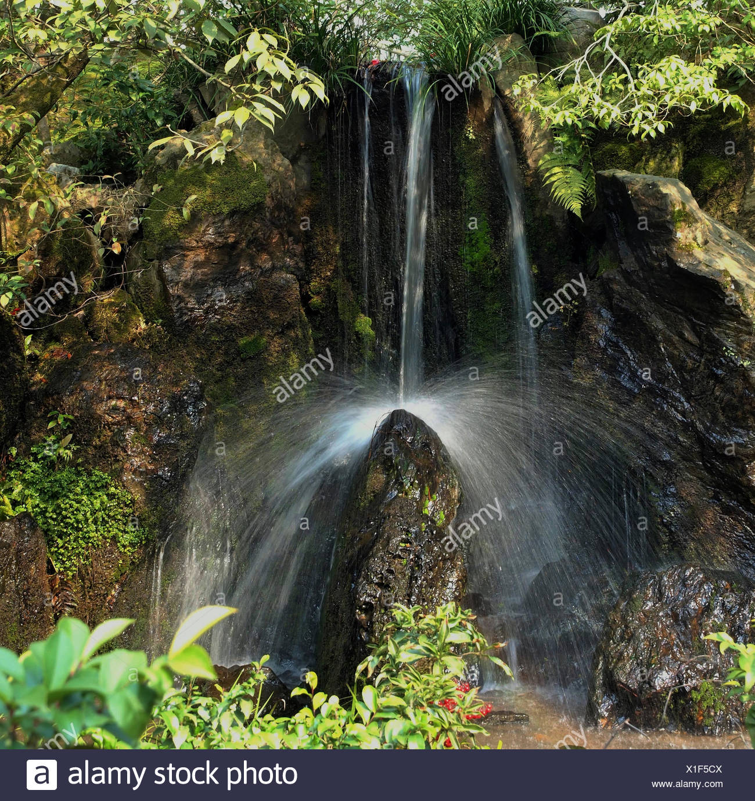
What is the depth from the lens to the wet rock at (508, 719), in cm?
487.9
